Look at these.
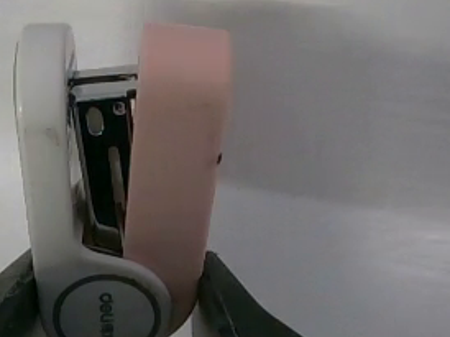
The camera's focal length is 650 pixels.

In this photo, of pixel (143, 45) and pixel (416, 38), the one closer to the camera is pixel (143, 45).
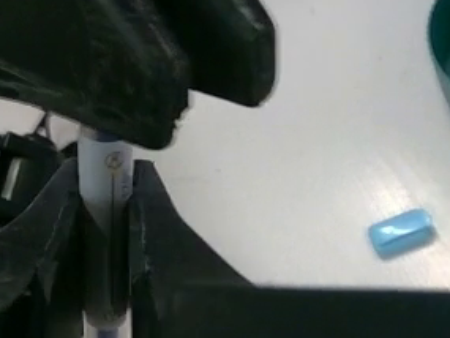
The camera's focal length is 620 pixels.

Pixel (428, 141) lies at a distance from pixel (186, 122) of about 0.22m.
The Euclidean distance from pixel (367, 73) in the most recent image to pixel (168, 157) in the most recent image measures 0.20m.
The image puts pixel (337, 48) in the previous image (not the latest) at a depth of 0.15m.
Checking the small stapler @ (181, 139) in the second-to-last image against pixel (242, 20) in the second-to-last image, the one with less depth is the small stapler @ (181, 139) in the second-to-last image.
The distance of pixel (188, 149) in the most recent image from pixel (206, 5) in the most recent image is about 0.52m.
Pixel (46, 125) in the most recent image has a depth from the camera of 0.68m.
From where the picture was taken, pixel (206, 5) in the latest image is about 0.09m away.
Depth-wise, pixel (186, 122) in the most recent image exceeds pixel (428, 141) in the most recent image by 0.10m.
